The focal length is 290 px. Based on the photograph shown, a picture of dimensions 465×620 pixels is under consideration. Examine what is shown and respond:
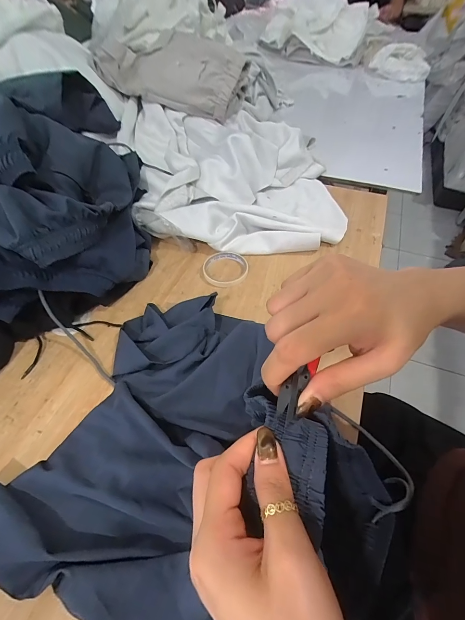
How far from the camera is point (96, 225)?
0.471 metres

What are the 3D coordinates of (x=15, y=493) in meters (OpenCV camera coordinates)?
(-0.250, 0.212, 0.330)

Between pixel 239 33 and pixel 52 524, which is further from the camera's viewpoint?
pixel 239 33

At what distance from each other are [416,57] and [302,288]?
159.7 centimetres

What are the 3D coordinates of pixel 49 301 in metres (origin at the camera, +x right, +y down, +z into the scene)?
(-0.283, -0.013, 0.458)

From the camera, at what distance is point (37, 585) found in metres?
0.286

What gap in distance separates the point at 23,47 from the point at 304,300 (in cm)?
81.9

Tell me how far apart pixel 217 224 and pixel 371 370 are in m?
0.518

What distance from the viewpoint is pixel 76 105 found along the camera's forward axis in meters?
0.635

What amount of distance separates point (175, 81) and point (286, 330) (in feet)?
2.503

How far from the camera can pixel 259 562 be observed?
5.02 inches

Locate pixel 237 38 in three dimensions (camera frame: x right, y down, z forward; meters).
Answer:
(0.019, -0.988, 1.120)

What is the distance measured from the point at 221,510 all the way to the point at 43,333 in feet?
1.578

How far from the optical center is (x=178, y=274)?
590 mm

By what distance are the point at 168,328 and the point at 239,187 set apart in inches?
16.76

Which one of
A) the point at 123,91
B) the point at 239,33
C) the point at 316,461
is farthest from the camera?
the point at 239,33

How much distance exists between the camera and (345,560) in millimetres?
281

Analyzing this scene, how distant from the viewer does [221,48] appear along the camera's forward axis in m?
0.747

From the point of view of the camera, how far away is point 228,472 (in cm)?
15.7

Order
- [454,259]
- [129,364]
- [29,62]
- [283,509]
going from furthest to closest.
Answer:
[454,259] > [29,62] > [129,364] > [283,509]

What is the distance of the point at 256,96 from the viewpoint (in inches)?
38.53

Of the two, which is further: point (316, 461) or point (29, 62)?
point (29, 62)

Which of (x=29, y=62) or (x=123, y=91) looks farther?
(x=123, y=91)
